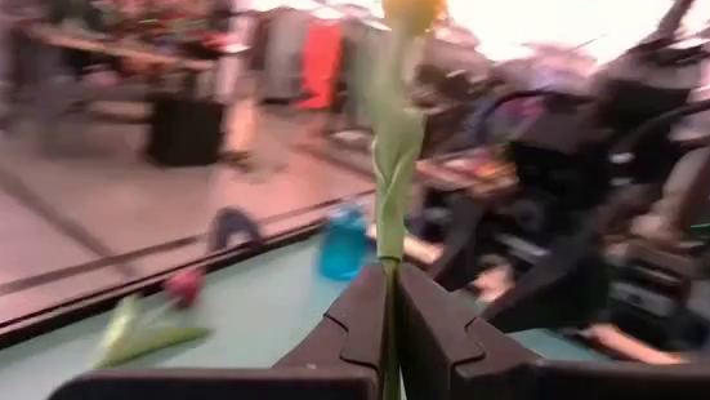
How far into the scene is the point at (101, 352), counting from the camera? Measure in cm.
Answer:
Around 33.0 centimetres
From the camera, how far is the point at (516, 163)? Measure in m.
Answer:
Around 0.285 metres
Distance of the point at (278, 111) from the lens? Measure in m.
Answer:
Around 5.752 metres
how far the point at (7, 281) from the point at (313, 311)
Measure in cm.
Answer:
Around 178.1 centimetres
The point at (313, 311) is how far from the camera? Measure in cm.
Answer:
Around 48.6 centimetres
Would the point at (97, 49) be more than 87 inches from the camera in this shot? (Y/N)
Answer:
Y
